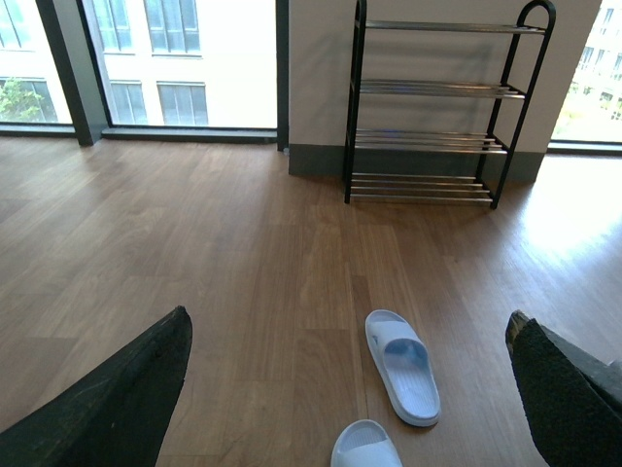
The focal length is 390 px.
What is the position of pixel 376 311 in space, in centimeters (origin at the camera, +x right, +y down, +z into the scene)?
(13.6, 15.1, 80.5)

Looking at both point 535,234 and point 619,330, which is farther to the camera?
point 535,234

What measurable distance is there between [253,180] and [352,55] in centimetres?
54.4

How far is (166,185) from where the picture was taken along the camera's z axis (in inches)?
54.60

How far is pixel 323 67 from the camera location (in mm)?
1299

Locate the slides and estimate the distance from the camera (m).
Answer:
(403, 365), 0.691 m

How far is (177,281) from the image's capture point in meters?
0.91

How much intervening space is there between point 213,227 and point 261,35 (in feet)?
3.40

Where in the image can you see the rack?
(437, 107)

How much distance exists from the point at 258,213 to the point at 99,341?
1.948 feet

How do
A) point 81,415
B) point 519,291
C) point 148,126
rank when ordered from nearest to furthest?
point 81,415
point 519,291
point 148,126

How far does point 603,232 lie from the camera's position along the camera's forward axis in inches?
45.22

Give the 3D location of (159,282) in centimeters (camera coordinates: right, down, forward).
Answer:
(-35.3, 10.3, 90.6)

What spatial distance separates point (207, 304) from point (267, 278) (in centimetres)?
15.4

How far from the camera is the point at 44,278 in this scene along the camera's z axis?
91.2 centimetres

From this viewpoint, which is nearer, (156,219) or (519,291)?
(519,291)

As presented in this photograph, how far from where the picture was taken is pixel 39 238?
1.06 metres

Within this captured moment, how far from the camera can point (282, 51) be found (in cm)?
153.1

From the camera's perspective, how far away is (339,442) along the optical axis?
0.57 meters
